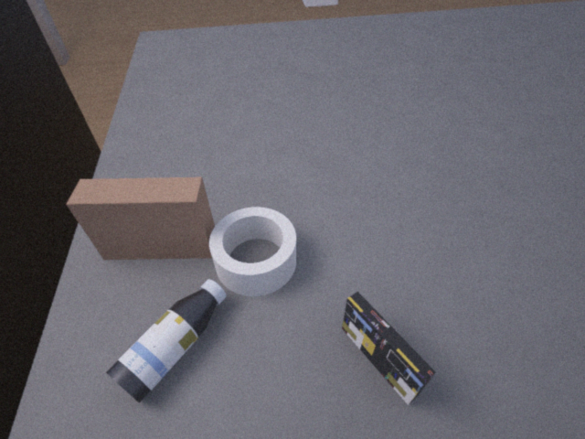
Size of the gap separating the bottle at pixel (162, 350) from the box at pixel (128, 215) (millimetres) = 53
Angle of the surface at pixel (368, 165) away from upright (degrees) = 90
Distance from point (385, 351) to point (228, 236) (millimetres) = 239
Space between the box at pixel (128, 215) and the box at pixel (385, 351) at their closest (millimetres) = 193
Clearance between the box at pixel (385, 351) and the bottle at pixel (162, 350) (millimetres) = 139
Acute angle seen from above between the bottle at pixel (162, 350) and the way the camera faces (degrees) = 36
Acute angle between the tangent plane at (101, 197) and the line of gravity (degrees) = 90
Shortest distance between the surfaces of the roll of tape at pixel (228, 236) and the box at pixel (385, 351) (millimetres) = 90
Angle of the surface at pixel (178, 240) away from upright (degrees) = 0
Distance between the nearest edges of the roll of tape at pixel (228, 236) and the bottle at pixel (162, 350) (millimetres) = 16
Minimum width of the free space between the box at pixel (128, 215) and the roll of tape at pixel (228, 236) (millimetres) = 5
